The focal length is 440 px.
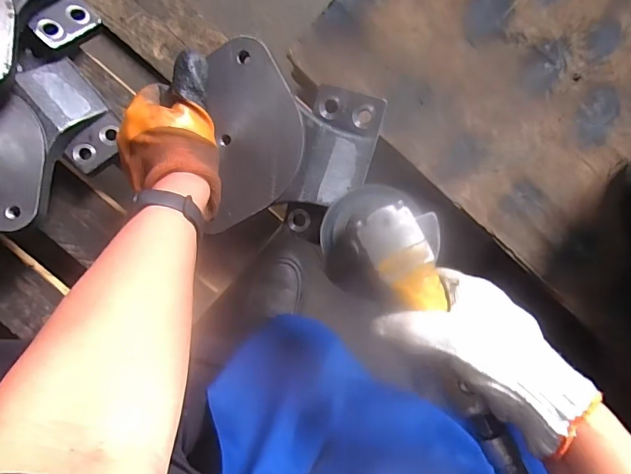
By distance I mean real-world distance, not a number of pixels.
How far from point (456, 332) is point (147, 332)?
0.646ft

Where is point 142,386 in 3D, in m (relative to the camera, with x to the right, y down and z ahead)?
(-0.090, 0.078, 0.228)

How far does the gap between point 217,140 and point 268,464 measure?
0.882 feet

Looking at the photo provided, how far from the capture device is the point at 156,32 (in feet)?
1.50

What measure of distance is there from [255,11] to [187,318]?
18.65 inches

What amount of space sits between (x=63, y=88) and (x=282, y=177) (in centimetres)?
24.1

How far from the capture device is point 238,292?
518 mm

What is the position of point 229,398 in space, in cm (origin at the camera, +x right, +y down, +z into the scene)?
(-7.7, 14.6, 39.3)

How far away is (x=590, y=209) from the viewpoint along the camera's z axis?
49.0cm

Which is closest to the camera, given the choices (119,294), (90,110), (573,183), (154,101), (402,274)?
(119,294)

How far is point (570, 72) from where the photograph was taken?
0.47 meters

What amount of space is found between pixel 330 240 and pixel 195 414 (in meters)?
0.19

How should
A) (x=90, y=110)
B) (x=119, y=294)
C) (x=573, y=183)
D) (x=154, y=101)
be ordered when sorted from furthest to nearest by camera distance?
(x=573, y=183) → (x=90, y=110) → (x=154, y=101) → (x=119, y=294)

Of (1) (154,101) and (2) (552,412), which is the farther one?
(1) (154,101)

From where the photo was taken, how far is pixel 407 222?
319 millimetres

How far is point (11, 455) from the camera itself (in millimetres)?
167

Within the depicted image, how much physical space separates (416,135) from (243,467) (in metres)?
0.36

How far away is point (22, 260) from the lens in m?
0.48

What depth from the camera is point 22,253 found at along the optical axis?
0.48 metres

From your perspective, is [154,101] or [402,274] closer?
[402,274]

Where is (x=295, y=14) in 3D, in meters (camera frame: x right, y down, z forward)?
(-0.027, -0.296, 0.580)

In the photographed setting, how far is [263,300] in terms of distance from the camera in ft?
1.82

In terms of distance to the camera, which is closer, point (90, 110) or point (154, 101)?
point (154, 101)
